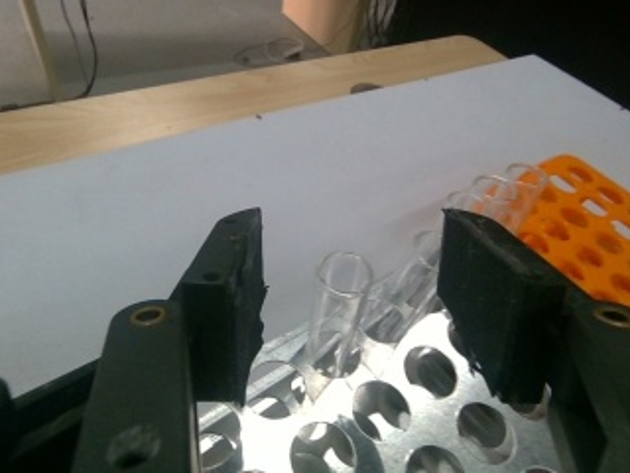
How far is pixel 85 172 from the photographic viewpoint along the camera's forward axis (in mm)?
277

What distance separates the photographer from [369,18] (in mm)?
1649

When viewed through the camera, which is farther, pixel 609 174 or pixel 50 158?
pixel 609 174

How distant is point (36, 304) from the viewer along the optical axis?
0.209m

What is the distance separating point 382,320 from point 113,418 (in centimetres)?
11.3

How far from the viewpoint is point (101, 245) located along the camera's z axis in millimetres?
240

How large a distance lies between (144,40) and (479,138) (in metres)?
1.792

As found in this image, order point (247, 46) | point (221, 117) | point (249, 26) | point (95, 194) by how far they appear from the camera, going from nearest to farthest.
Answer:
point (95, 194) < point (221, 117) < point (247, 46) < point (249, 26)

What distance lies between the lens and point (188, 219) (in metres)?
0.263

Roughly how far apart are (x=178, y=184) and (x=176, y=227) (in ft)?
0.130

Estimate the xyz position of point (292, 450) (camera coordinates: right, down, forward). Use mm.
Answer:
(-6, 59, 118)

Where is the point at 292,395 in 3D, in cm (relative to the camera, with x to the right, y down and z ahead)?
(-0.7, 4.8, 12.9)

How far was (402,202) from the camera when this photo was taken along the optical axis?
30.9 centimetres

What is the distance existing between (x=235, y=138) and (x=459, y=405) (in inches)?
9.98

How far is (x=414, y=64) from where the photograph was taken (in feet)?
1.686

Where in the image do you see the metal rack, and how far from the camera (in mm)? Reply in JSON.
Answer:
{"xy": [402, 418], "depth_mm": 130}

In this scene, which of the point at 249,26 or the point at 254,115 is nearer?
the point at 254,115

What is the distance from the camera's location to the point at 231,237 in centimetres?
9.1
